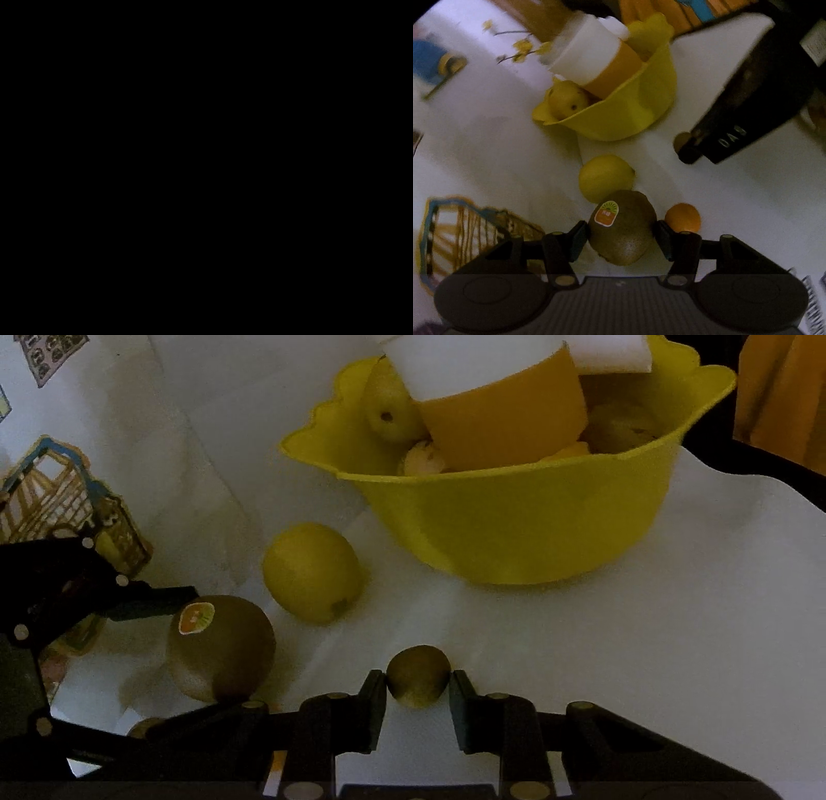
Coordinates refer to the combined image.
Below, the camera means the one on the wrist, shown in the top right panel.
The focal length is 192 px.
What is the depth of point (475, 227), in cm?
9.5
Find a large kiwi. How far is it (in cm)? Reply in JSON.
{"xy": [623, 228], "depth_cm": 13.6}
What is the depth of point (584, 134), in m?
0.23
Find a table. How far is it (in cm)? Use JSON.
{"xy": [735, 206], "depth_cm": 15.3}
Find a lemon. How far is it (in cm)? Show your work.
Location: (605, 177)
Edge pixels: (579, 187), (630, 166)
Apparent size = √((630 − 579)² + (187 − 166)²) = 55 px
Real size ≈ 6.1 cm
Depth = focal length × real size / apparent size = 192 × 6.1 / 55 = 21.3 cm
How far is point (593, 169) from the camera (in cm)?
20.1
